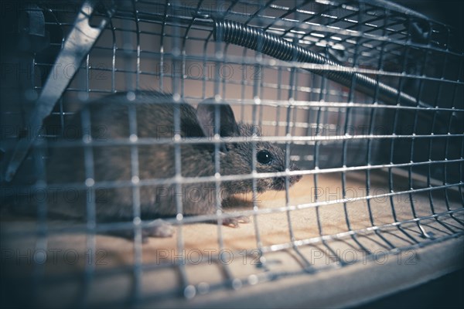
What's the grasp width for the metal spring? around 0.007 meters
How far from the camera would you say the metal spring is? around 0.108 meters
